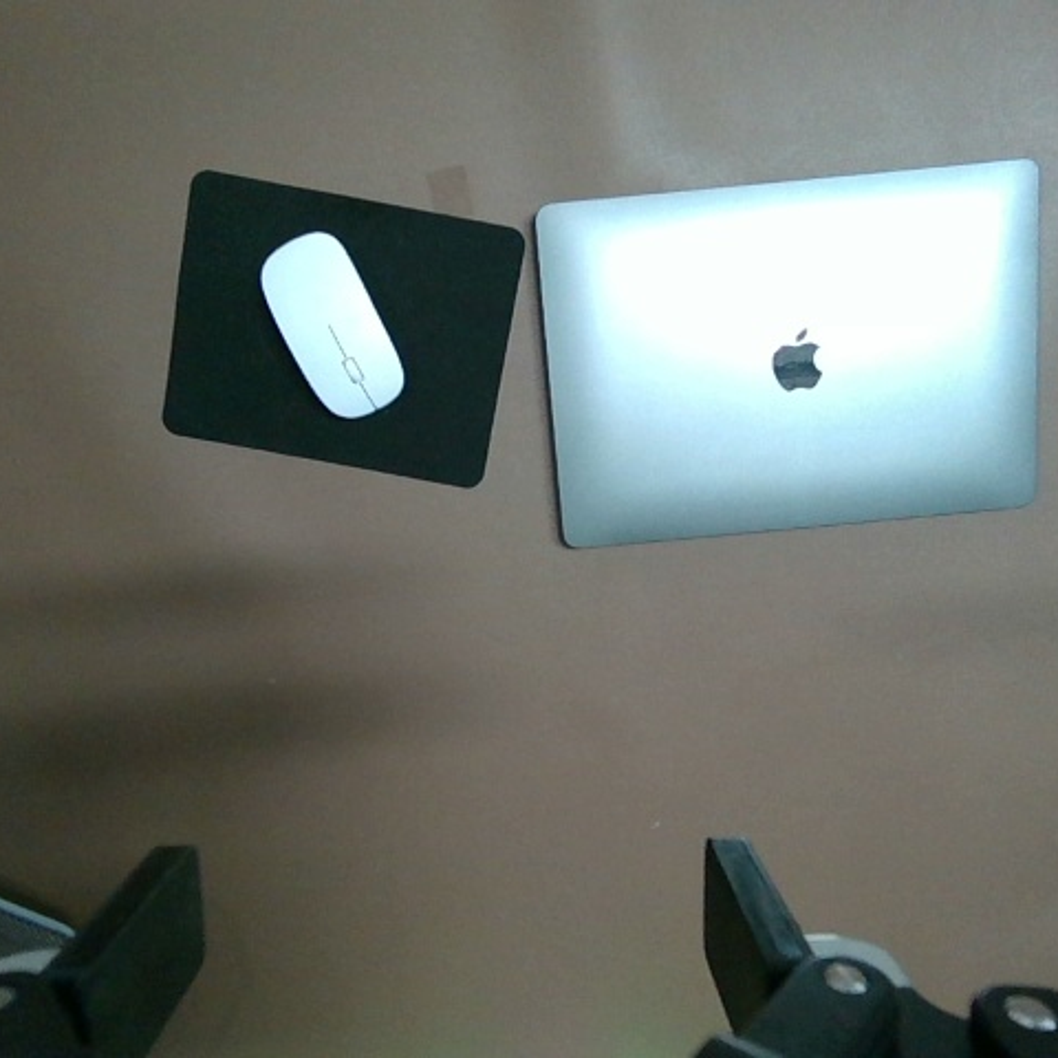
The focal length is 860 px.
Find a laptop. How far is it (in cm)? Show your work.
Position in the image: (801, 353)
Edges: (549, 377), (1034, 332)
Size in the image = √((1034 - 549)² + (377 - 332)²) = 487 px
Physical size ≈ 30.1 cm
Depth = focal length × physical size / size in the image = 860 × 30.1 / 487 = 53.2 cm
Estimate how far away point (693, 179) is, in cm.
51.4
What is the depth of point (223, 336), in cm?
53.1
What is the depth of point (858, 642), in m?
0.564
